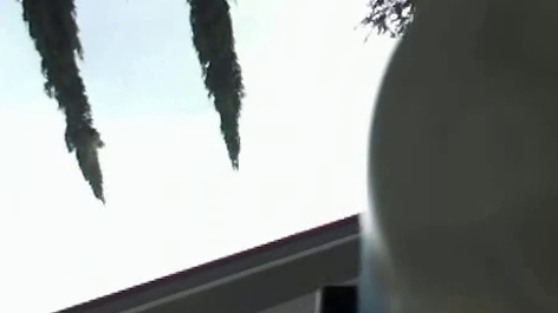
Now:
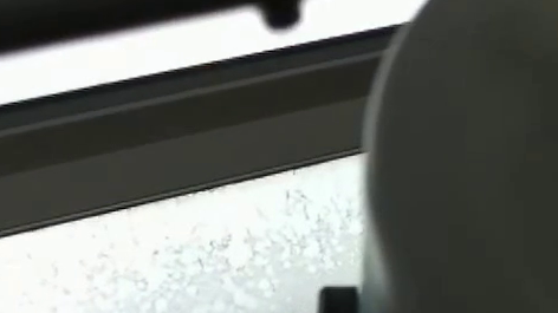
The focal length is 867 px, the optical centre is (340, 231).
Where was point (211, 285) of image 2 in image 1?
out of view
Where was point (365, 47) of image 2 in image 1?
[326, 239]
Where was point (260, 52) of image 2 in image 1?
[227, 256]
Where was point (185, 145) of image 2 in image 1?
out of view
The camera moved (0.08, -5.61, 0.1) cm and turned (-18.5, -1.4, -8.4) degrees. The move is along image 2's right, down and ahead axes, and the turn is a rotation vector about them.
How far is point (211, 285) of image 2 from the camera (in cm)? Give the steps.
Same point in image 1: out of view, so can't triangulate
Estimated depth ≈ 50.9 cm
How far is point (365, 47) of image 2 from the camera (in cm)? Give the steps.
Same point in image 1: (326, 239)
Lens distortion: small
Corrected for the turn = (326, 239) rotated by (18.5, 1.4, 8.4) degrees = (367, -50)
Parallax in y = -50 − 47 = -97 px
Pixels from centre = -50 − 231 = -281 px
Depth = (focal length × move down − pixels from centre × move ahead) ÷ parallax = (867 × (-5.61) − (-281) × 0.1) ÷ (-97) = (-4863.87 − (-28.1)) ÷ (-97) = -4835.77 ÷ (-97) = 49.9 cm
